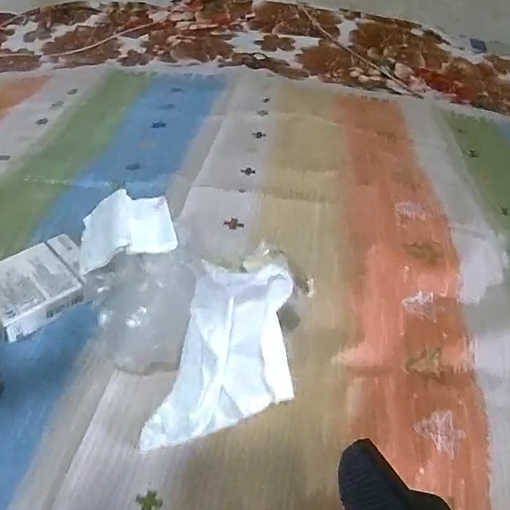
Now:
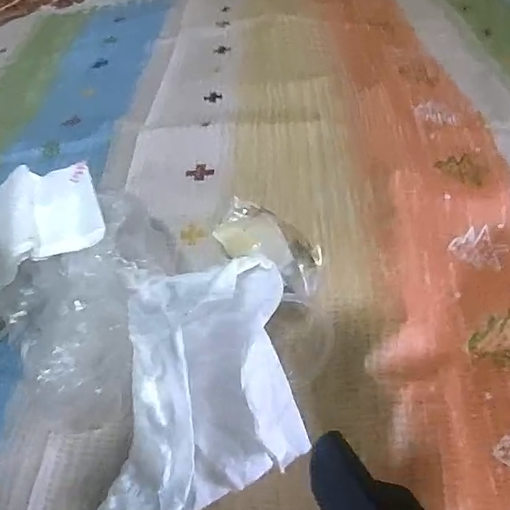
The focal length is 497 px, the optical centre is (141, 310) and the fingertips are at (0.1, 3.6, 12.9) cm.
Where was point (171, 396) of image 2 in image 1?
[213, 350]
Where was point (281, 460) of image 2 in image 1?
[276, 400]
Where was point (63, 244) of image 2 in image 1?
[147, 247]
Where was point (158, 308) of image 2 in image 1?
[220, 285]
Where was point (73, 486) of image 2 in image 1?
[128, 407]
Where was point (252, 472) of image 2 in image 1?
[256, 406]
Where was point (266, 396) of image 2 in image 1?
[274, 356]
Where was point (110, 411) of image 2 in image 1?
[163, 359]
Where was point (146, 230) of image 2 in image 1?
[203, 249]
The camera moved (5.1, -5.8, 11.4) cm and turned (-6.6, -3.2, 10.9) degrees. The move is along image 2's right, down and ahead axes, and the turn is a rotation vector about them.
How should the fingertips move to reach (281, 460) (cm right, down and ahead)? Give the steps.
In image 1: (276, 400)
Lens distortion: large, but it has little effect on this depth
With the camera's turn undone = (276, 400) rotated by (6.6, 3.2, -10.9) degrees = (314, 313)
Parallax in y = 313 − 460 = -147 px
Pixels from centre = 313 − 310 = 3 px
Depth = (focal length × move down − pixels from centre × move ahead) ÷ parallax = (497 × (-5.8) − 3 × 11.4) ÷ (-147) = (-2882.6 − 34.2) ÷ (-147) = -2916.8 ÷ (-147) = 19.8 cm
Right of the camera ≈ 5.9 cm
Down from the camera ≈ 6.4 cm
Offset = (right, down, depth) − fingertips = (5.9, 6.4, 19.8) − (0.1, 3.6, 12.9) = (5.8, 2.8, 6.9) cm
Between the fingers? no
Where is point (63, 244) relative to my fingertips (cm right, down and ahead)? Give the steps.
In image 1: (147, 247)
Lens distortion: small
With the camera's turn undone = (147, 247) rotated by (6.6, 3.2, -10.9) degrees = (157, 185)
Parallax in x = 157 − 63 = 94 px
Pixels from centre = 157 − 141 = 16 px
Depth = (focal length × move right − pixels from centre × move ahead) ÷ parallax = (497 × 5.1 − 16 × 11.4) ÷ 94 = (2534.7 − 182.4) ÷ 94 = 2352.3 ÷ 94 = 25.0 cm
Right of the camera = (x − centre x) × depth ÷ focal length = (63 − 141) × 25.0 ÷ 497 = -3.9 cm
Down from the camera = (y − centre y) × depth ÷ focal length = (244 − 310) × 25.0 ÷ 497 = -3.3 cm
Offset = (right, down, depth) − fingertips = (-3.9, -3.3, 25.0) − (0.1, 3.6, 12.9) = (-4.0, -6.9, 12.1) cm
Between the fingers? no
